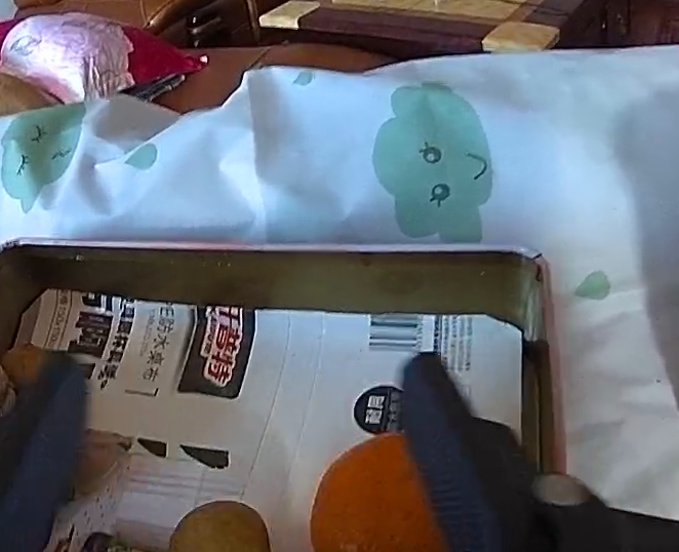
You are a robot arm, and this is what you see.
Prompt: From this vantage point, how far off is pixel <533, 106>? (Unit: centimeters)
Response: about 22.7 centimeters

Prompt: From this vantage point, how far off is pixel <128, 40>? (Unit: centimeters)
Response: about 132.3 centimeters

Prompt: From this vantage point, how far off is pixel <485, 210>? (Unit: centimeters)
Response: about 22.9 centimeters

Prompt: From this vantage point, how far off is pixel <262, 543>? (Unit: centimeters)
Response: about 15.9 centimeters

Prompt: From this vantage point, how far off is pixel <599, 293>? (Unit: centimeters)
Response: about 21.6 centimeters

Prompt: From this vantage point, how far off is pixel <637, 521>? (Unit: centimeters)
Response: about 7.9 centimeters

